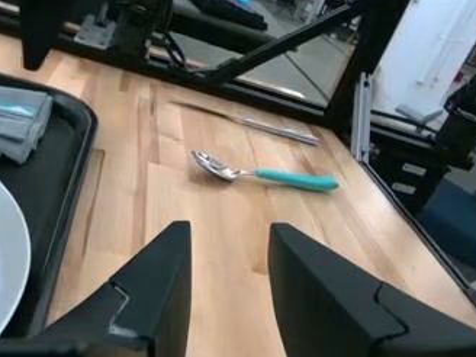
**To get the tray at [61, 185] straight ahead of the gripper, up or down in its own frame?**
down

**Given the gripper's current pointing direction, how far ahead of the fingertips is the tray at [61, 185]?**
260 millimetres

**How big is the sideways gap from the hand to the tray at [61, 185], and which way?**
116 millimetres to the left

